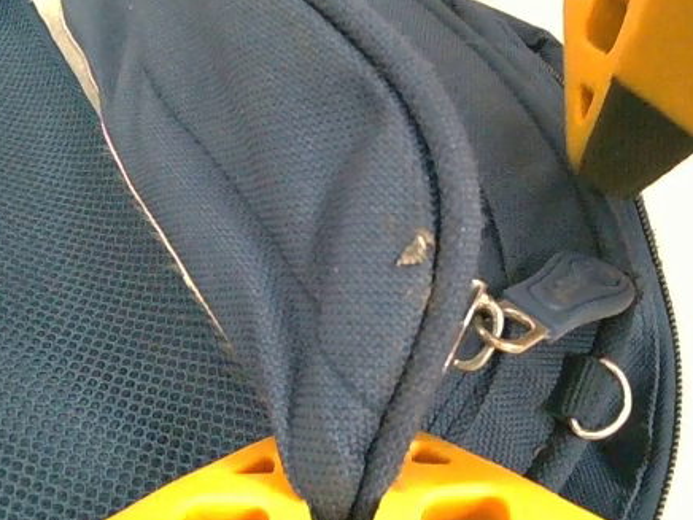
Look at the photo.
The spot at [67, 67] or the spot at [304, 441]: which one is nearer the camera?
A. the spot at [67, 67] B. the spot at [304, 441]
B
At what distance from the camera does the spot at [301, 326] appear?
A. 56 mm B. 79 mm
B
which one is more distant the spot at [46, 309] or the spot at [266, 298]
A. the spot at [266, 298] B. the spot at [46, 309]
B
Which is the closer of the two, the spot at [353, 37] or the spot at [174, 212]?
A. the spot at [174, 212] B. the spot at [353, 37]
B
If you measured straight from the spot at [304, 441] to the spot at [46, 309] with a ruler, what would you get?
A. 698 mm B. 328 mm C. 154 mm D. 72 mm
D
